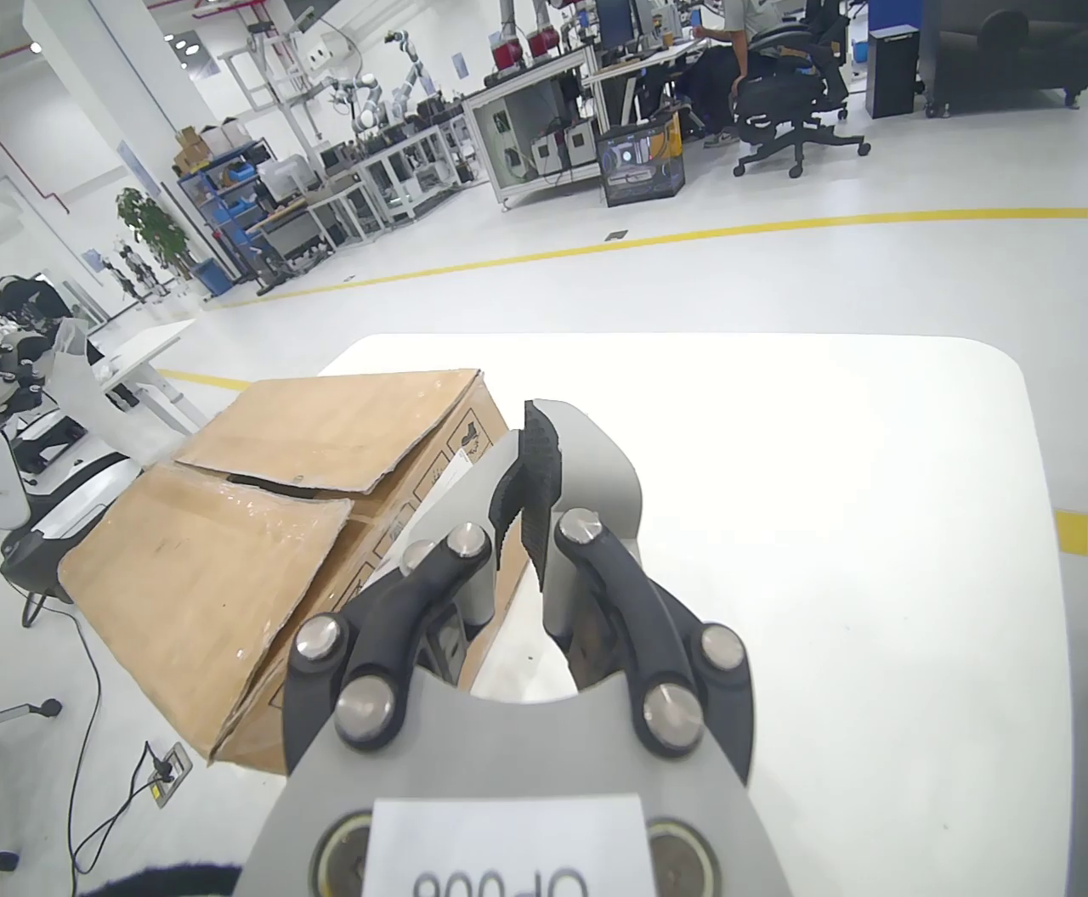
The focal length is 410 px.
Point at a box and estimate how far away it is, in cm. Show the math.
Position in the image: (274, 515)
Edge pixels: (151, 699), (362, 376)
Size in pixels = √((362 - 151)² + (699 - 376)²) = 386 px
Real size ≈ 23.6 cm
Depth = focal length × real size / size in pixels = 410 × 23.6 / 386 = 25.1 cm
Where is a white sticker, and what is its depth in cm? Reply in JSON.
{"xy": [564, 845], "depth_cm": 4.7}
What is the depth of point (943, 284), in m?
1.224
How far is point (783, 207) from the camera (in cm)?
193.2
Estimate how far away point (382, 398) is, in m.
0.297
